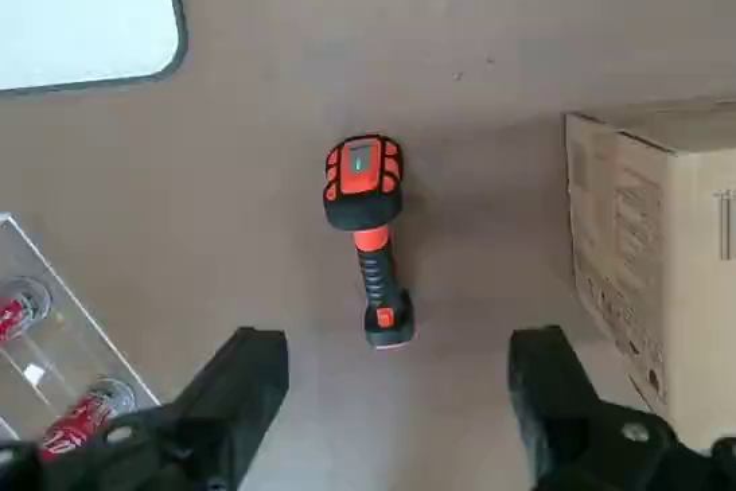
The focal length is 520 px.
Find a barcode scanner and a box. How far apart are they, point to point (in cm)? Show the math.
Barcode scanner: at (363, 201), depth ~ 44.0 cm
Box: at (716, 207), depth ~ 30.0 cm
Gap in the image plane ~ 22.3 cm
Depth gap = 44.0 - 30.0 = 14.0 cm
Straight-line distance = sqrt(gap in the image plane**2 + depth gap**2) = sqrt(22.3**2 + 14.0**2) = 26.3 cm
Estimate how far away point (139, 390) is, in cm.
58.0
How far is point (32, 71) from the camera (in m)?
0.496
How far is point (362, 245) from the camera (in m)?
0.467
